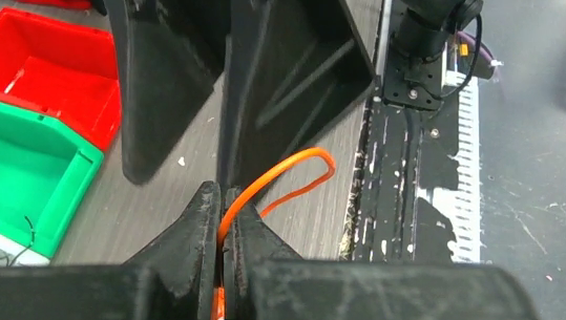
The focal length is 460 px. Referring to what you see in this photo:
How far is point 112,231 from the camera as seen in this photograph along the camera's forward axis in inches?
18.29

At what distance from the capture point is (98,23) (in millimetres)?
589

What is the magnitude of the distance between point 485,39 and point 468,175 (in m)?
0.22

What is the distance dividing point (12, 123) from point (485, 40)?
1.986 ft

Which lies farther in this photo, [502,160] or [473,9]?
[502,160]

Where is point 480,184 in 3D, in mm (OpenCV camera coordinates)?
(218, 26, 540)

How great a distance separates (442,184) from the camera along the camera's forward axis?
0.53 metres

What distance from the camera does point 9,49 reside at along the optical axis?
0.51 m

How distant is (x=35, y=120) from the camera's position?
0.42m

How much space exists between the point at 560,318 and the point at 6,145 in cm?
60.9

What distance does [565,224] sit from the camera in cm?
52.9

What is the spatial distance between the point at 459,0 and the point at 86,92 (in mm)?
438

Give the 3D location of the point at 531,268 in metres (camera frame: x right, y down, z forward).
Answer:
(0.251, 0.109, 0.501)

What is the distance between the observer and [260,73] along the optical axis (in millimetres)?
152

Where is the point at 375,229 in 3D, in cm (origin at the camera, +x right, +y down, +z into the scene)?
(9.5, 7.3, 50.2)

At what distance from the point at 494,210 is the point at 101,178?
1.422 feet

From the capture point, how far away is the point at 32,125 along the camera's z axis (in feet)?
1.42

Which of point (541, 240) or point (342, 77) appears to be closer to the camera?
point (342, 77)

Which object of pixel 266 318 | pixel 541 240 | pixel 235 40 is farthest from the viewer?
pixel 541 240

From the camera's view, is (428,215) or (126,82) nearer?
(126,82)

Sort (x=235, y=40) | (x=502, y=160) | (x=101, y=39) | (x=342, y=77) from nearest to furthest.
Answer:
(x=235, y=40)
(x=342, y=77)
(x=101, y=39)
(x=502, y=160)

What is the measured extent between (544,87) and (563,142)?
81mm

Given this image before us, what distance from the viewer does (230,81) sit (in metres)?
0.15
